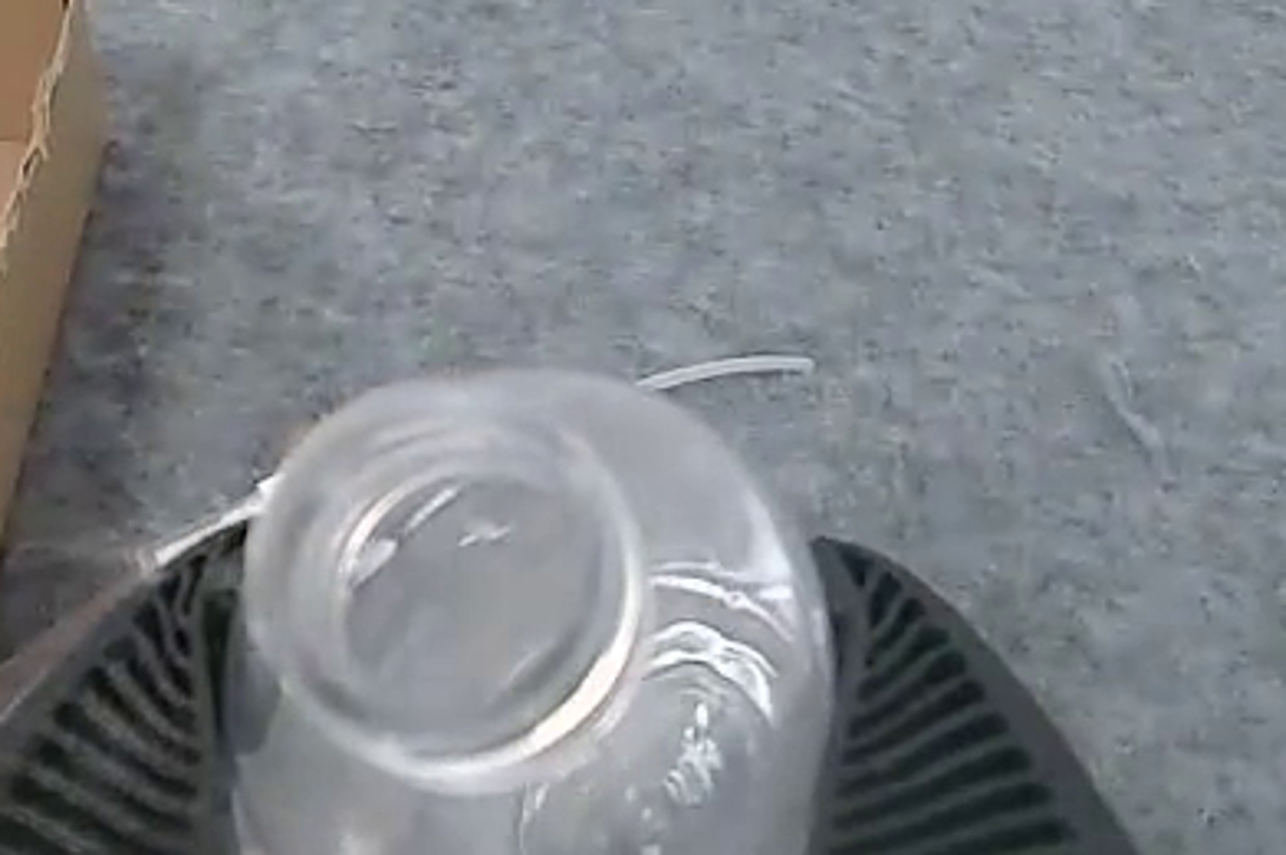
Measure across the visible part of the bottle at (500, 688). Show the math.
Physical size ≈ 4.4 cm
Edge pixels: (228, 688), (827, 688)
Size in pixels = 827 - 228 = 599 px
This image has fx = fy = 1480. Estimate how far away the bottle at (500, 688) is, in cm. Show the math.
Depth = focal length · physical size / size in pixels = 1480 · 4.4 / 599 = 10.9 cm
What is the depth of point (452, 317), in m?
0.309
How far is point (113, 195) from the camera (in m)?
0.323
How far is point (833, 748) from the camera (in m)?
0.101
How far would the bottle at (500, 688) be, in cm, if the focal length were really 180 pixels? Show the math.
Depth = focal length · physical size / size in pixels = 180 · 4.4 / 599 = 1.3 cm
